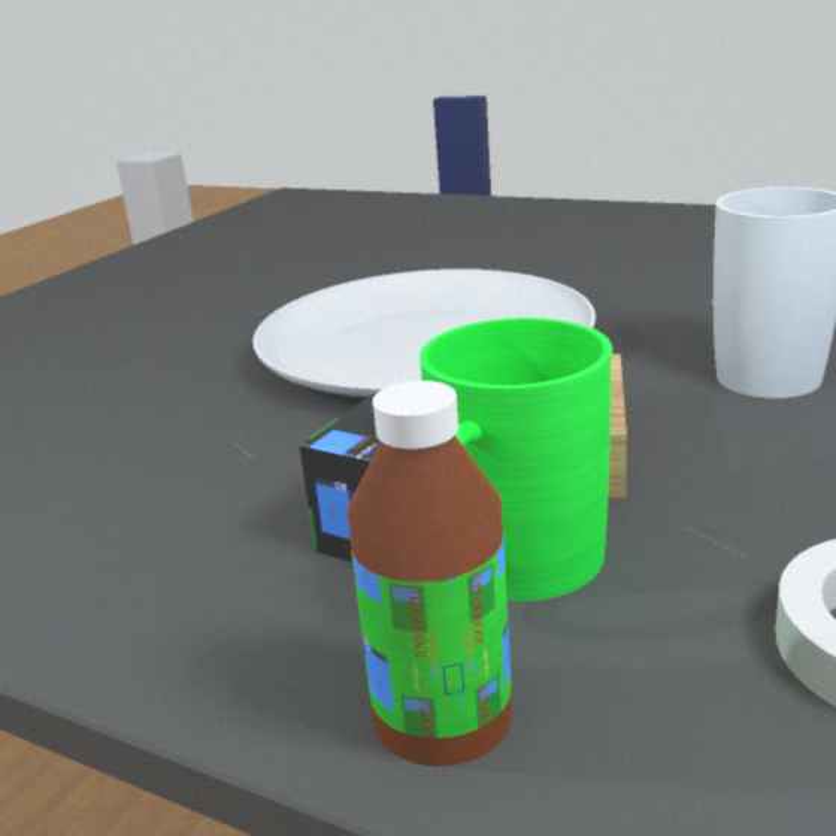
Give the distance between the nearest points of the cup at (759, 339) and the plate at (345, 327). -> around 9.1 centimeters
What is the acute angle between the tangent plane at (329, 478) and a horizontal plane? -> around 90°
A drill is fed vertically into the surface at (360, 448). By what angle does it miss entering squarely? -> around 1°
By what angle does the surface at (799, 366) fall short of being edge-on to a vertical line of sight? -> around 6°
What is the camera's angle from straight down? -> around 65°
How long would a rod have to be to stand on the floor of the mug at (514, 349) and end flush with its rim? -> around 11.0 centimeters
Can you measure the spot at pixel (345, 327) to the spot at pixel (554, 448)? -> around 44.1 centimeters
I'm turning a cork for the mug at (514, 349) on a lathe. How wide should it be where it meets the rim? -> around 8.5 centimeters
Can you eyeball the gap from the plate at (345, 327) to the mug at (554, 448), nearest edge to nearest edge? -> around 13.2 centimeters
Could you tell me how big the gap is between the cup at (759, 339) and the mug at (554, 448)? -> around 19.5 centimeters
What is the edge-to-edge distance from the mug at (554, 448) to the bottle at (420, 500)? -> around 1.5 centimeters
